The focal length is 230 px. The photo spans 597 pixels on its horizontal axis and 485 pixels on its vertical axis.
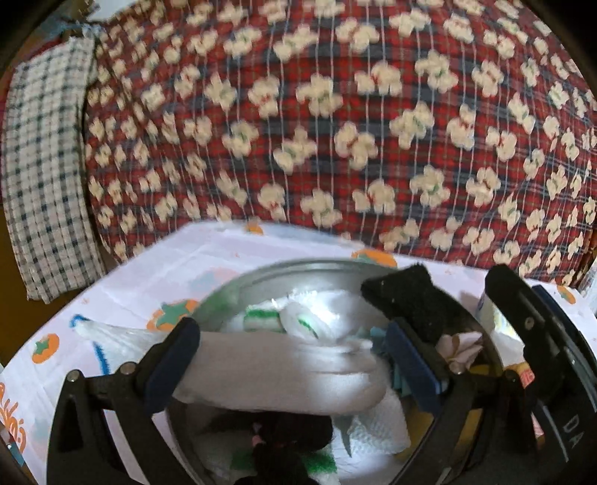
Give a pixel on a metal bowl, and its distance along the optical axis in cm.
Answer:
(261, 274), 25.0 cm

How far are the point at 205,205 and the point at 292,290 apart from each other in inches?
14.43

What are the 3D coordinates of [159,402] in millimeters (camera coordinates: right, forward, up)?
(-50, 61, -55)

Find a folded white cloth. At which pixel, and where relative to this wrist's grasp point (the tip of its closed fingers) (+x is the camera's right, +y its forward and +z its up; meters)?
(280, 369), offset (-0.006, -0.026, -0.022)

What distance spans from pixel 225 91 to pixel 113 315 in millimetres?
421

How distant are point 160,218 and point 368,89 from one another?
1.964ft

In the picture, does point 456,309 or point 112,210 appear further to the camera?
point 112,210

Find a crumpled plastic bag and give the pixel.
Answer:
[111, 335]

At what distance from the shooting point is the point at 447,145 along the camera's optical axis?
0.915 feet

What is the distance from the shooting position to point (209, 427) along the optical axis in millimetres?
116

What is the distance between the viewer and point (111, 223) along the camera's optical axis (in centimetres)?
59.8

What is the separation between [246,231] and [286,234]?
0.090 m

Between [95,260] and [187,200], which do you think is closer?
[187,200]

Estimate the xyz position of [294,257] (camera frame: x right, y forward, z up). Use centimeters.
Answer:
(0.4, 40.1, -0.4)

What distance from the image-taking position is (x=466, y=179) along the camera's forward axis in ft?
0.965

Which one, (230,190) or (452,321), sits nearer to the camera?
(452,321)

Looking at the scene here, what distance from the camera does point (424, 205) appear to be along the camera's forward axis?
0.345 metres

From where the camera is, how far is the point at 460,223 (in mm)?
339

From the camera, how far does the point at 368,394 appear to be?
97mm

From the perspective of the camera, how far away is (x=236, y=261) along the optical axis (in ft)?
1.259
